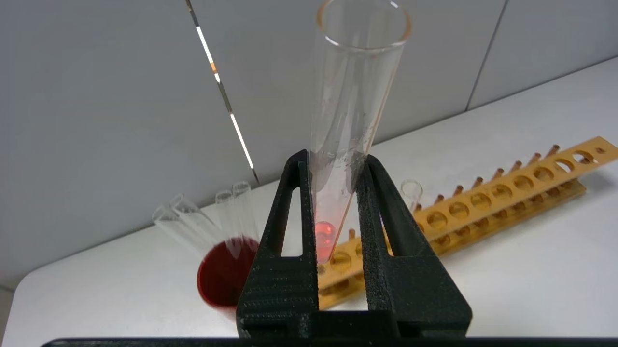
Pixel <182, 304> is 0 millimeters above the table.
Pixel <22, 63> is 278 millimeters above the table.
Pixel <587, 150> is 87 millimeters above the table.
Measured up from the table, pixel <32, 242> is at 53 millimeters.
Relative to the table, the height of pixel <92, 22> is 295 millimeters.
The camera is 407 millimeters above the table.
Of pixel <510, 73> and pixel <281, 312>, pixel <510, 73> is lower.
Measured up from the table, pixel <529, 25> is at 141 millimeters.
